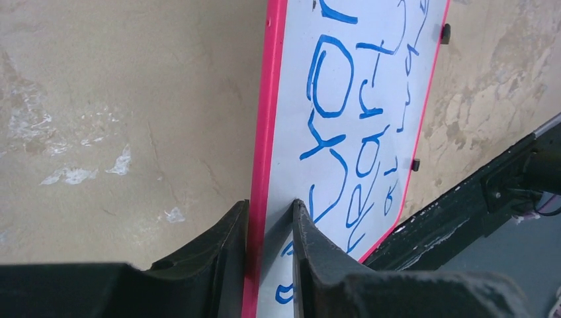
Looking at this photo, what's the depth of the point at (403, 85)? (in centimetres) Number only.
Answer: 23.3
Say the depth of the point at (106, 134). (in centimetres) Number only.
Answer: 24.3
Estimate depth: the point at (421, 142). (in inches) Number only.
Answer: 14.8
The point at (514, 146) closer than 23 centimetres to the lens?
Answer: nope
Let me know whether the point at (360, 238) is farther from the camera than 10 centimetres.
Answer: yep
